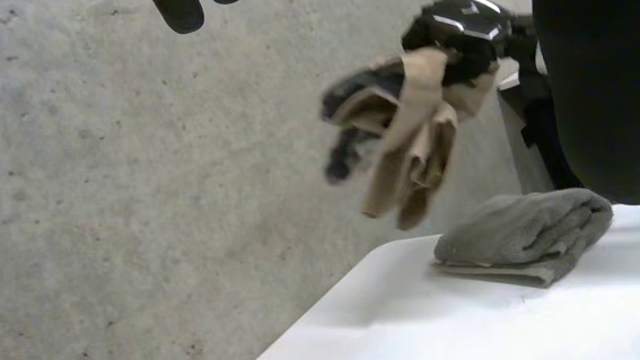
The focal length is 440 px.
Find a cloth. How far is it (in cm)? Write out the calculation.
Pixel: (527, 240)
Edges: (434, 250), (604, 233)
Span in the image = √((604 − 434)² + (250 − 233)²) = 171 px
Actual span ≈ 23.1 cm
Distance from the camera = focal length × actual span / span in the image = 440 × 23.1 / 171 = 59.4 cm
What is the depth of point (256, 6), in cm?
87.7
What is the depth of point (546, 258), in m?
0.56
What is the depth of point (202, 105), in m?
0.72
